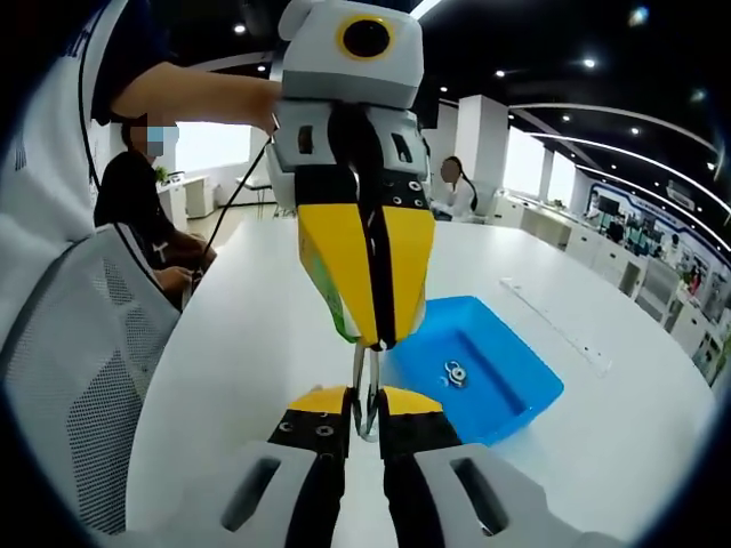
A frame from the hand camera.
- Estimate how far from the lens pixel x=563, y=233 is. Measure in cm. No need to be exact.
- about 255 centimetres
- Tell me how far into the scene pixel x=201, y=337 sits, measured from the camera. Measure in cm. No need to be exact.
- about 24 centimetres
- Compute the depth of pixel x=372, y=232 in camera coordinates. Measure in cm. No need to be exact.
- about 9 centimetres
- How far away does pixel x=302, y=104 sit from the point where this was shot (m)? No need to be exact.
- about 0.10 metres
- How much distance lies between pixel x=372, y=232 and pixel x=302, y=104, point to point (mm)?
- about 86 millimetres
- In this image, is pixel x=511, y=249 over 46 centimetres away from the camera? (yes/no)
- yes
